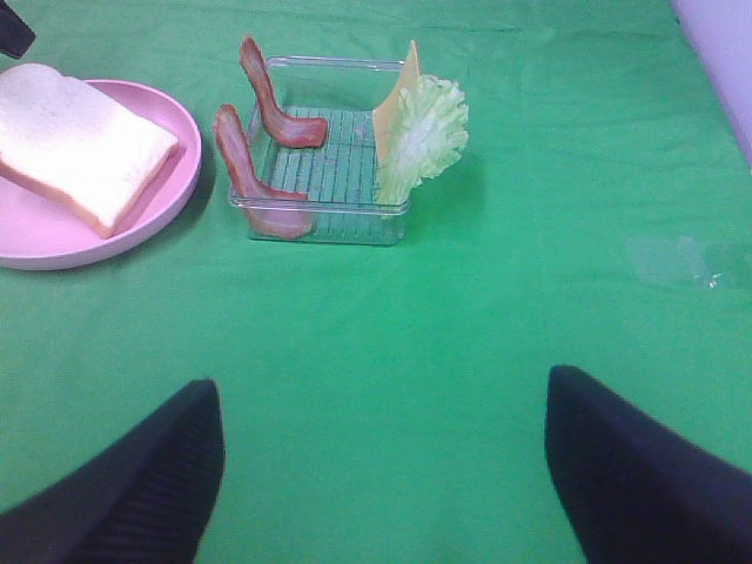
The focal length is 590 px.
- From the viewpoint of someone looking back toward the camera, is the plate at (42, 237) on their right or left?
= right
- Where would you grab the plate at (42, 237), its left or right side, to pull it in toward the middle of the image?
= right
